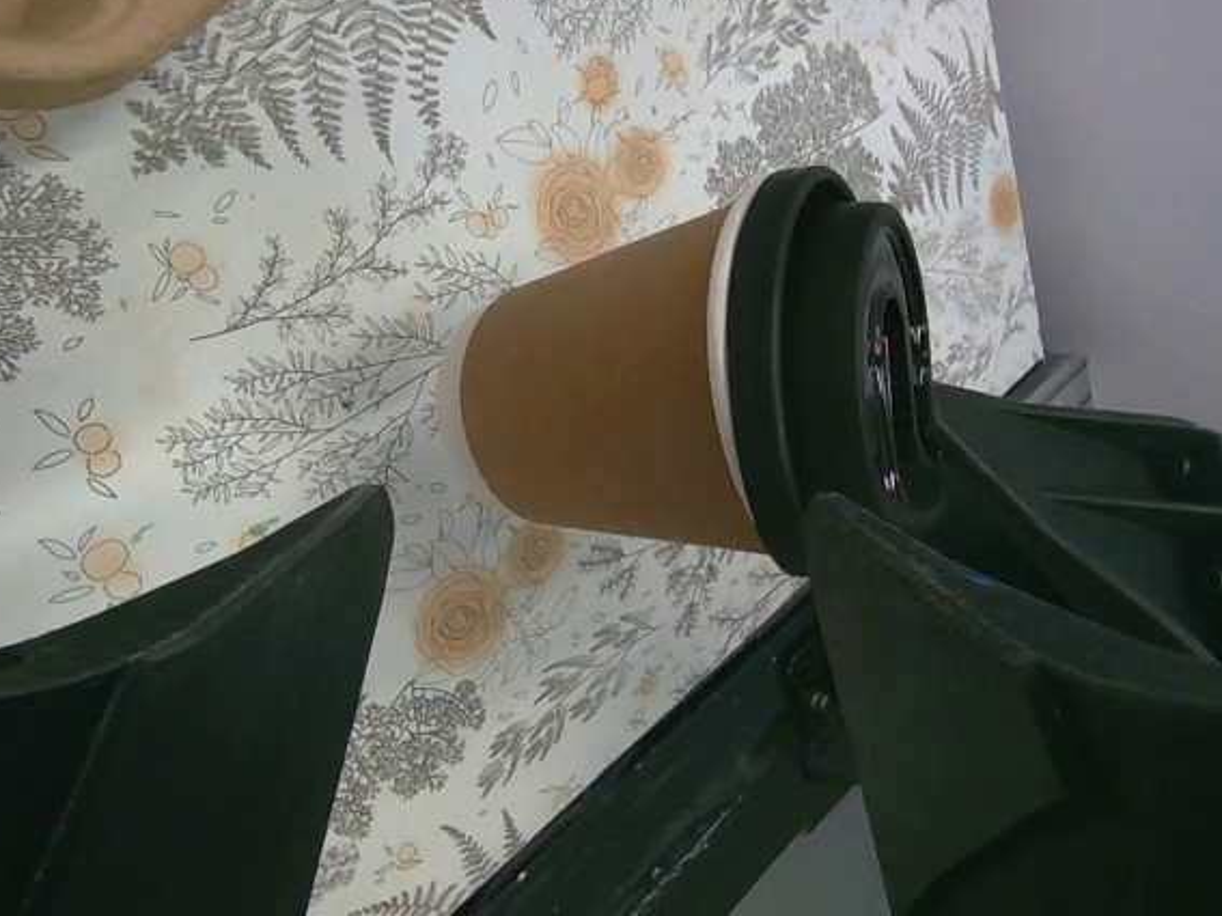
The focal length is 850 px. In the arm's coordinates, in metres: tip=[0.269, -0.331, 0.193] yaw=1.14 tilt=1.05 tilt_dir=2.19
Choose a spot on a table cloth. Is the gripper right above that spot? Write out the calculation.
Table cloth: at (205, 274)
Where the gripper would land: (264, 449)
Gap right in the image ≈ -0.018 m
Gap up in the image ≈ 0.057 m
Image right, in the arm's axes = (cos(yaw), sin(yaw)) = (cos(1.14), sin(1.14)) = (0.418, 0.909)
Image up, in the arm's axes = (-sin(yaw), cos(yaw)) = (-0.909, 0.418)
Move = gap right * image right + gap up * image up = -0.018 * (0.418, 0.909) + 0.057 * (-0.909, 0.418) = (-0.059, 0.007) m
Goal = tip + move = (0.269, -0.331) + (-0.059, 0.007) = (0.210, -0.324) m
Length of the move = sqrt((-0.059)^2 + 0.007^2) = 0.059 m
Lined up (within 0.02 m)? 0.059 >= 0.02, so no
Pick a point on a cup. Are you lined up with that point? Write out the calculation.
Cup: at (710, 376)
Where the gripper would land: (264, 449)
Gap right in the image ≈ 0.021 m
Gap up in the image ≈ 0.024 m
Image right, in the arm's axes = (cos(yaw), sin(yaw)) = (cos(1.14), sin(1.14)) = (0.418, 0.909)
Image up, in the arm's axes = (-sin(yaw), cos(yaw)) = (-0.909, 0.418)
Move = gap right * image right + gap up * image up = 0.021 * (0.418, 0.909) + 0.024 * (-0.909, 0.418) = (-0.013, 0.029) m
Goal = tip + move = (0.269, -0.331) + (-0.013, 0.029) = (0.256, -0.302) m
Length of the move = sqrt((-0.013)^2 + 0.029^2) = 0.032 m
Lined up (within 0.02 m)? 0.032 >= 0.02, so no
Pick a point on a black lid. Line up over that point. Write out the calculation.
Black lid: at (828, 356)
Where the gripper would land: (264, 449)
Gap right in the image ≈ 0.036 m
Gap up in the image ≈ 0.027 m
Image right, in the arm's axes = (cos(yaw), sin(yaw)) = (cos(1.14), sin(1.14)) = (0.418, 0.909)
Image up, in the arm's axes = (-sin(yaw), cos(yaw)) = (-0.909, 0.418)
Move = gap right * image right + gap up * image up = 0.036 * (0.418, 0.909) + 0.027 * (-0.909, 0.418) = (-0.009, 0.044) m
Goal = tip + move = (0.269, -0.331) + (-0.009, 0.044) = (0.260, -0.287) m
Length of the move = sqrt((-0.009)^2 + 0.044^2) = 0.045 m
Lined up before the move (within 0.02 m)? 0.045 >= 0.02, so no
